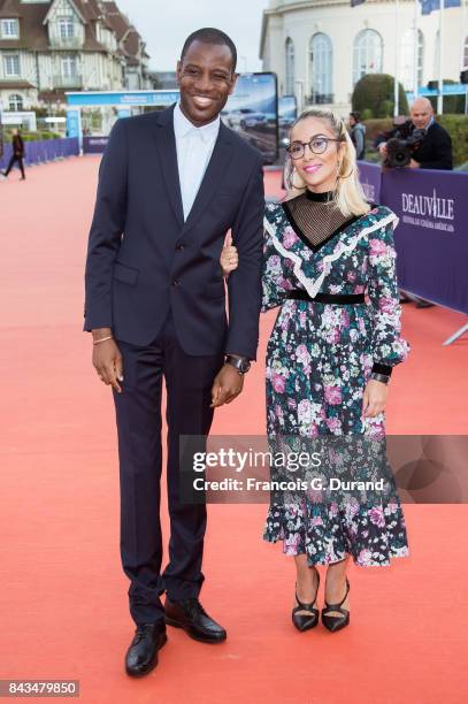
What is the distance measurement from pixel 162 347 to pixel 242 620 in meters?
1.18

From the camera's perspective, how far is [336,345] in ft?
11.3

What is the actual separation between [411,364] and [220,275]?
4718 millimetres

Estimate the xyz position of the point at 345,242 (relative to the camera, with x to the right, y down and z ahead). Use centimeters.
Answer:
(39, -38, 342)

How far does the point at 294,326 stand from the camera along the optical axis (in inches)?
137

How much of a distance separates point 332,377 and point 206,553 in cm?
133

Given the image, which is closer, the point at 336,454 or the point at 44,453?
the point at 336,454

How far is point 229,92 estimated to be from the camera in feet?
10.9

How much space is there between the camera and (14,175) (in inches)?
1524

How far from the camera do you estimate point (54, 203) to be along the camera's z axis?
2455cm

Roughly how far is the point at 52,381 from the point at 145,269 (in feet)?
14.4

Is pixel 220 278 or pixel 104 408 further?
pixel 104 408

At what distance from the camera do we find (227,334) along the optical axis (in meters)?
3.44

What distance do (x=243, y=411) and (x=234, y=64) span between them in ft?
12.3

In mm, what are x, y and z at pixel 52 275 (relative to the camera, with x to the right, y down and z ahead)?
(-2377, -1000, 12836)

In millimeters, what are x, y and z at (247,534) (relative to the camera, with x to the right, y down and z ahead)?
(65, 864, 4652)

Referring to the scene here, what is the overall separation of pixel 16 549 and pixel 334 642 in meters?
1.62

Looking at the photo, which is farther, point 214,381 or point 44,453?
point 44,453

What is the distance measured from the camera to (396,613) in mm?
3854

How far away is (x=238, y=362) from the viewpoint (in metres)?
3.37

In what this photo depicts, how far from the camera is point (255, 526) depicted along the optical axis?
4.76m
